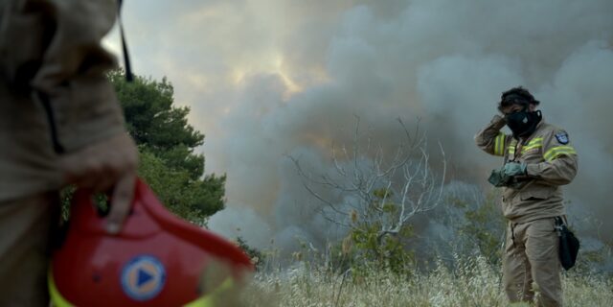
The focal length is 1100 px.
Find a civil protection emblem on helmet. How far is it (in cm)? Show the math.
Location: (143, 277)
Opposite edges: (129, 296), (156, 258)
Size in the image = sqrt((156 - 129)**2 + (296 - 258)**2) = 47 px
Physical size ~ 6.8 cm
Distance from the camera = focal length * physical size / size in the image = 1100 * 6.8 / 47 = 159.1 cm
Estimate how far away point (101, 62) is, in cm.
164.6
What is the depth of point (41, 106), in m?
1.620
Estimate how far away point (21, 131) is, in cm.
164.1
